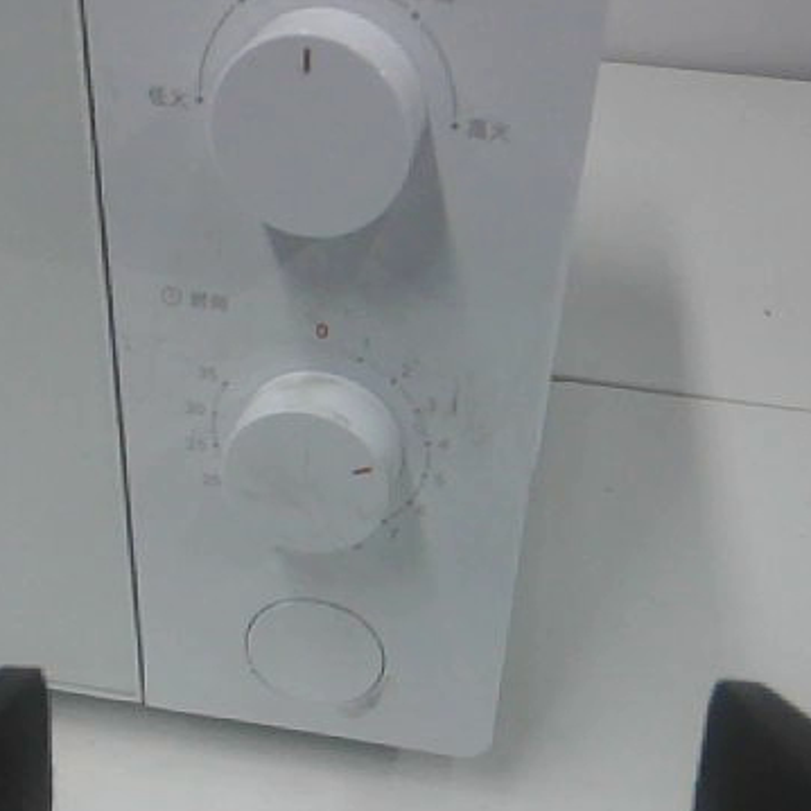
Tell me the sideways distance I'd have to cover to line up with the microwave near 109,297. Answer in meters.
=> left 0.06 meters
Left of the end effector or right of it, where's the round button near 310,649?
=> left
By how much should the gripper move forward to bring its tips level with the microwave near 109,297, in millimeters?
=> 134 millimeters
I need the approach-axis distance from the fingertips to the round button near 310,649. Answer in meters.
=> 0.14 meters
